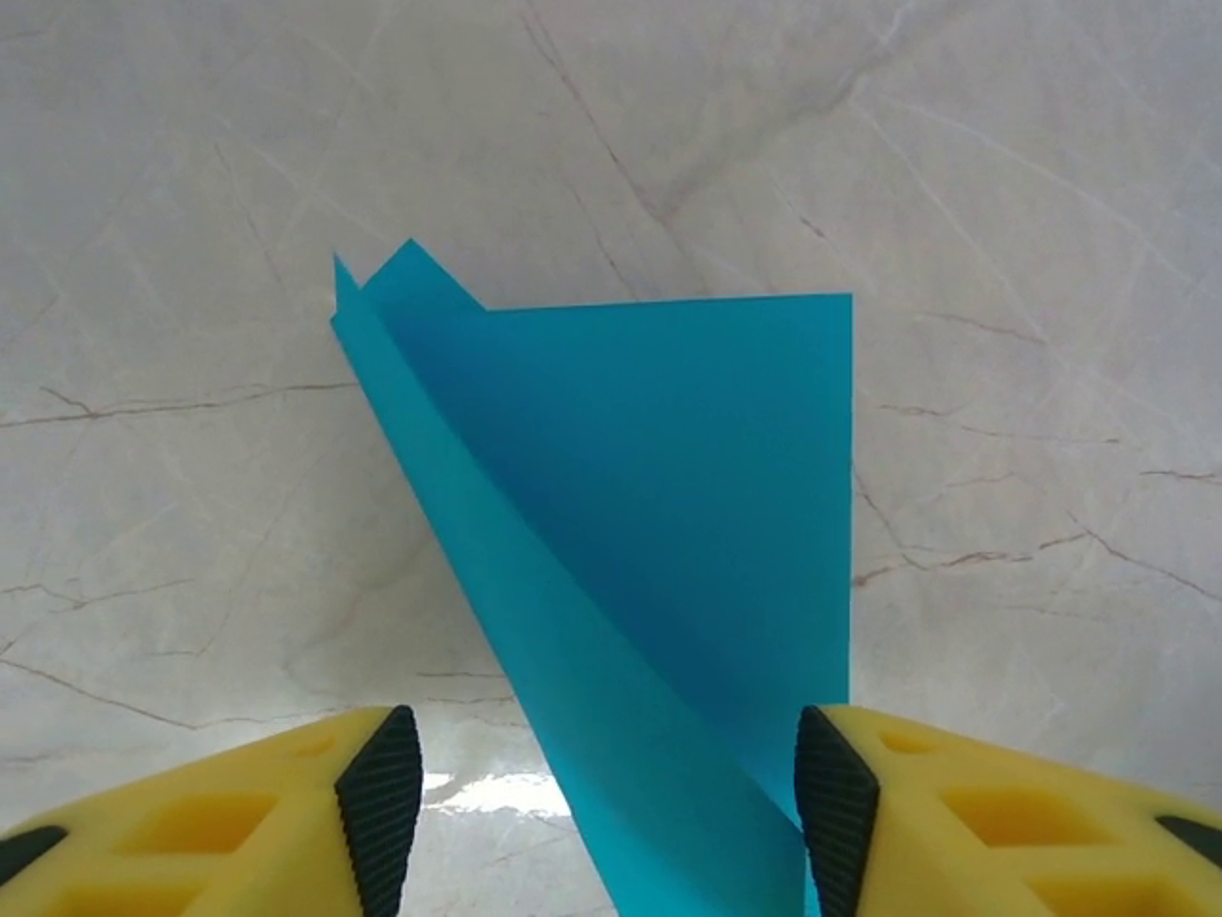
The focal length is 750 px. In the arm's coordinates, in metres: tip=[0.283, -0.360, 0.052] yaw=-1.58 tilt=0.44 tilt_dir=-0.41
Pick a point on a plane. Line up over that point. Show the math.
Plane: at (650, 516)
Spot straight below the gripper: (570, 664)
Error right in the picture ~ 0.014 m
Error up in the picture ~ 0.024 m
Picture right, in the arm's axes = (cos(yaw), sin(yaw)) = (cos(-1.58), sin(-1.58)) = (-0.009, -1.000)
Picture up, in the arm's axes = (-sin(yaw), cos(yaw)) = (1.000, -0.009)
Move = error right * picture right + error up * picture up = 0.014 * (-0.009, -1.000) + 0.024 * (1.000, -0.009) = (0.024, -0.014) m
Target = tip + move = (0.283, -0.360) + (0.024, -0.014) = (0.307, -0.374) m
Length of the move = sqrt(0.024**2 + (-0.014)**2) = 0.028 m
Lined up before moving (within 0.02 m)? 0.028 >= 0.02, so no
